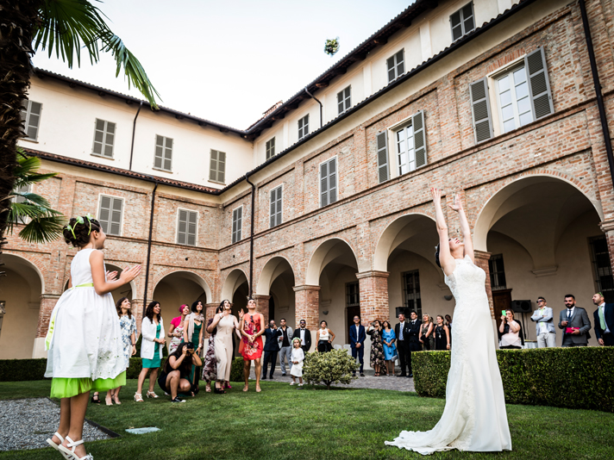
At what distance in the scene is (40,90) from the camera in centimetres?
2093

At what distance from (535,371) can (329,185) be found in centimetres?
1102

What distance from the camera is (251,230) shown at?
68.7 ft

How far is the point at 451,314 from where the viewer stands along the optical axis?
54.1 feet

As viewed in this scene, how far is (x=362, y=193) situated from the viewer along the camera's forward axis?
49.6ft

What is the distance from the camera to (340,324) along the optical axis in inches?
864

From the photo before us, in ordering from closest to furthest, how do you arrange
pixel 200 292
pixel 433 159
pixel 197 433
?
pixel 197 433, pixel 433 159, pixel 200 292

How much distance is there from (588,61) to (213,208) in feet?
60.6

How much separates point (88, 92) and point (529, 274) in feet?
69.9

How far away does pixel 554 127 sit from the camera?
33.2 ft

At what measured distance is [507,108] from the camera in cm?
1155

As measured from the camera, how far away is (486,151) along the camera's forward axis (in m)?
11.5

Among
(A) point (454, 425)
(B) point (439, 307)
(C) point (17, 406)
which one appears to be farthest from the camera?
(B) point (439, 307)

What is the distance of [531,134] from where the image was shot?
415 inches

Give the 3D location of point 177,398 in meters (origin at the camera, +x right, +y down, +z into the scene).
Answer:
(-2.22, 2.88, 7.64)

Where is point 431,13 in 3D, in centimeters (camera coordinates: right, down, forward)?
(421, -732, 1494)

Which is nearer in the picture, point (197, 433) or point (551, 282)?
point (197, 433)

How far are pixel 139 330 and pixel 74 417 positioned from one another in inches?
770

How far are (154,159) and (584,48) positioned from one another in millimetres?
19850

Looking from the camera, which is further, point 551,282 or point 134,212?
point 134,212

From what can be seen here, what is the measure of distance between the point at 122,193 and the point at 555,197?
60.5 ft

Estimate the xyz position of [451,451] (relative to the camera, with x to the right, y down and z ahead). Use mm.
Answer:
(1173, 1802, 3589)
